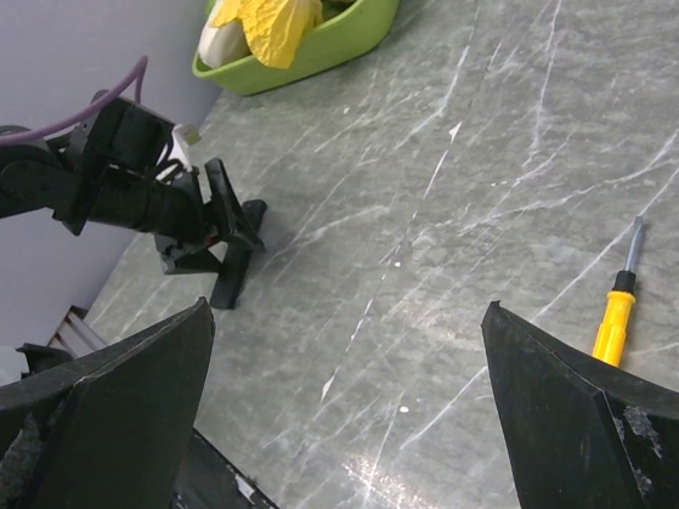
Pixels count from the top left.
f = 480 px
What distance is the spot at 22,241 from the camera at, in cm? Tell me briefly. The spot at 22,241 appears at a camera distance of 74.1 cm.
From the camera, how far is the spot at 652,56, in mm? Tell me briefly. The spot at 652,56 appears at a camera distance of 416 mm.
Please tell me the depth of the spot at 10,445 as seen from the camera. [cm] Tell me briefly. The camera is separated from the spot at 10,445 by 6.8 cm.
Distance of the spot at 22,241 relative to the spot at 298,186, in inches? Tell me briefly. The distance from the spot at 298,186 to the spot at 22,241 is 17.6 in.
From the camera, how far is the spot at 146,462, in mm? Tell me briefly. Seen from the camera, the spot at 146,462 lies at a depth of 107 mm.
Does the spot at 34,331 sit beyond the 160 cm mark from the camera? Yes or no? no
